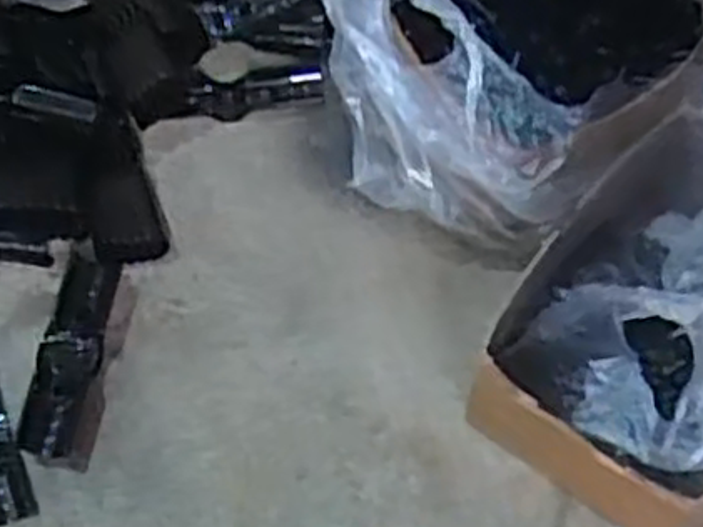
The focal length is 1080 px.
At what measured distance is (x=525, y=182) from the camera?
63.6 cm

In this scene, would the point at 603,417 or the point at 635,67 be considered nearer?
the point at 603,417

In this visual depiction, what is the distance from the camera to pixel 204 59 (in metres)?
0.761

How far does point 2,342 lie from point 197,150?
187 millimetres

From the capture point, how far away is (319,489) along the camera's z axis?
25.87 inches

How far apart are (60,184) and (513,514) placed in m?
0.351

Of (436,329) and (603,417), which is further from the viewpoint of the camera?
(436,329)

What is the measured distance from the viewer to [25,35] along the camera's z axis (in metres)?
0.708

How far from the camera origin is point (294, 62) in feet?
2.510

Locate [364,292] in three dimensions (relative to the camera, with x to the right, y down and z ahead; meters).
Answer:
(0.008, 0.020, 0.708)

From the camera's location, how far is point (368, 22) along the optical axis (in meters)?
0.675

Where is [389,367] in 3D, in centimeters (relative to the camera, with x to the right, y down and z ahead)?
(2.4, 6.7, 68.9)

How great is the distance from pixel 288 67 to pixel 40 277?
221mm

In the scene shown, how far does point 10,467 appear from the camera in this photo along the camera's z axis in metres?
0.654

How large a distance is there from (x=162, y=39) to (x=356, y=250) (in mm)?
185

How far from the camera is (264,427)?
672 millimetres

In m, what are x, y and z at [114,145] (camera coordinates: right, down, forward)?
(-0.153, -0.075, 0.703)

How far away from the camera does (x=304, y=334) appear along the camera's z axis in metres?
0.695

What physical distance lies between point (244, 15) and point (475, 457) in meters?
0.332

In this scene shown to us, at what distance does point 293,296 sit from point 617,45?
262mm
